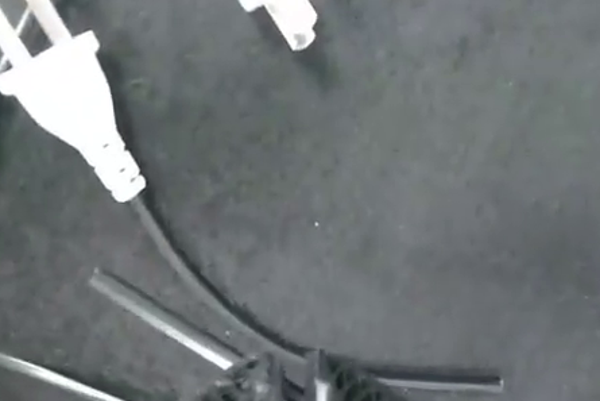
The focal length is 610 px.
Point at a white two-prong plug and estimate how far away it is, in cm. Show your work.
Pixel: (58, 84)
Opposite edges: (33, 119), (96, 56)
Size in pixels = sqrt((96 - 33)^2 + (119 - 56)^2) = 89 px
True size ≈ 2.1 cm
Depth = focal length * true size / size in pixels = 610 * 2.1 / 89 = 14.4 cm
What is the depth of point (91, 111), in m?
0.15
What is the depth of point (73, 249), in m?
0.17
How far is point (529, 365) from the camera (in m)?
0.19
